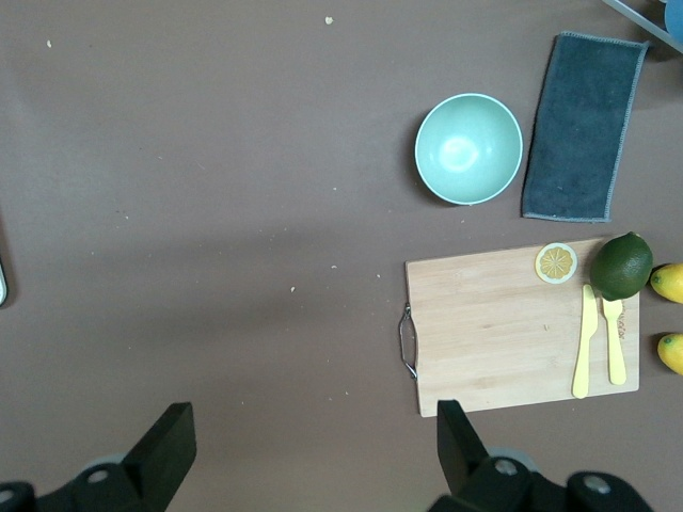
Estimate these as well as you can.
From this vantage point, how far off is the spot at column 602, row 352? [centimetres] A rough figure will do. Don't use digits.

Sixty centimetres

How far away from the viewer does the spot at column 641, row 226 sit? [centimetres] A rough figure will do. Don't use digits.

Fifty-eight centimetres

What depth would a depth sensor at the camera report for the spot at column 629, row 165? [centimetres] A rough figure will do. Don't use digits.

Fifty-six centimetres

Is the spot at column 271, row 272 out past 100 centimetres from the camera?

No

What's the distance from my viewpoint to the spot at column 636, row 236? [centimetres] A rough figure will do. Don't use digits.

Fifty-two centimetres

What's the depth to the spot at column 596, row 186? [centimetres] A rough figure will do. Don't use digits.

Fifty-six centimetres

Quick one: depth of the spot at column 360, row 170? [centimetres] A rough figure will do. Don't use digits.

Fifty-six centimetres

